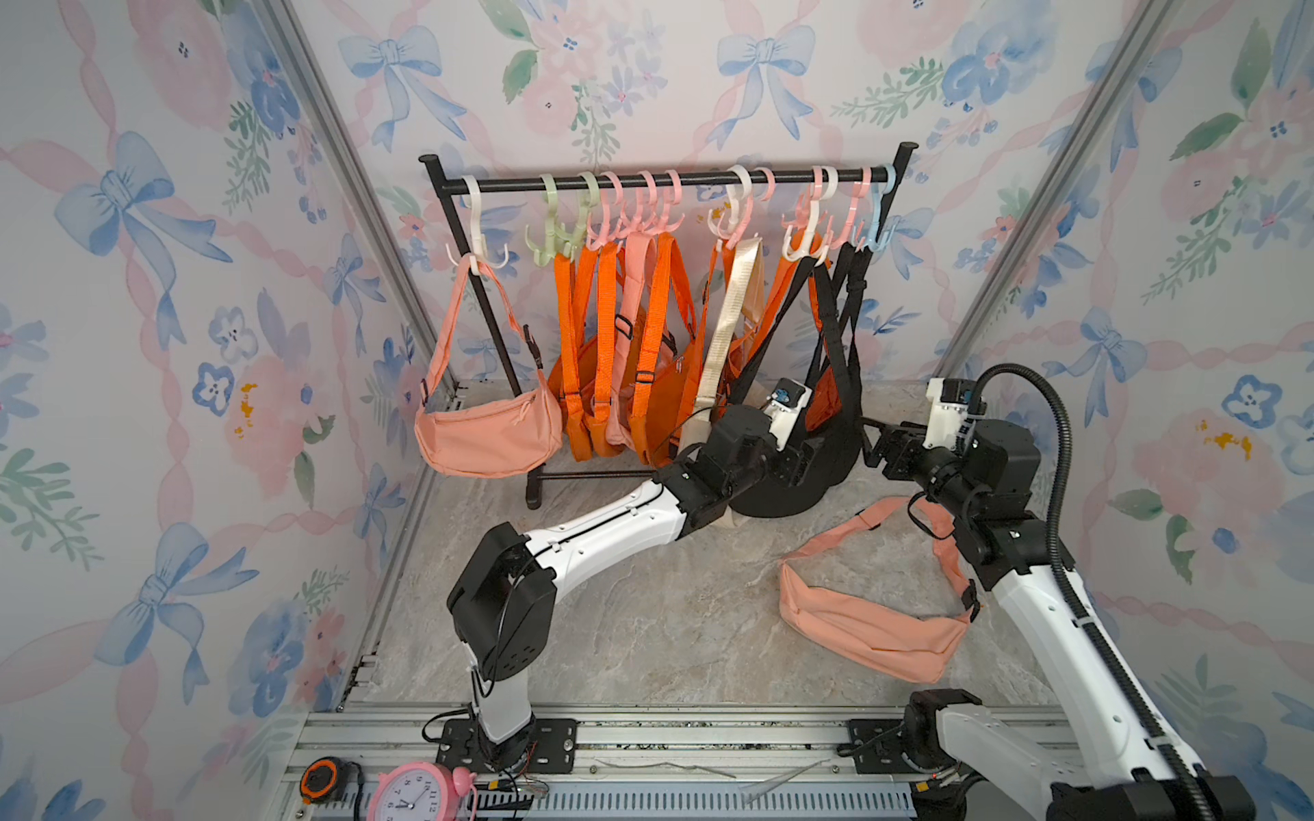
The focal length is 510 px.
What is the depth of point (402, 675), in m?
0.824
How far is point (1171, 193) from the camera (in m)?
0.713
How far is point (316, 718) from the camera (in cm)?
79.1
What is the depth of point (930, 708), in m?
0.661
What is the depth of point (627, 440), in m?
0.935
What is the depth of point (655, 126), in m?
0.842
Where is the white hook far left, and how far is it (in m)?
(480, 254), 0.732 m
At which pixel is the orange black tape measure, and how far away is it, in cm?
(335, 778), 70.5 cm
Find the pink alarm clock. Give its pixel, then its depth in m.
(423, 786), 0.704 m
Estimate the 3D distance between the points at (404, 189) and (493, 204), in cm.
15.3
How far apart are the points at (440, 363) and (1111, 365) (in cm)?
104.4
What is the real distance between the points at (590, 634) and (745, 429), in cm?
48.8
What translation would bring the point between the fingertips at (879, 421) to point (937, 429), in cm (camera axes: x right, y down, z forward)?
3.2, 1.3, -10.1
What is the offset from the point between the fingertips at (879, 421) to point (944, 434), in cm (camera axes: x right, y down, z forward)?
4.0, 2.0, -10.0
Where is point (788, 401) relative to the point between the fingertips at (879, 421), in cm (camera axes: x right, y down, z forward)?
-15.6, -2.3, -9.1
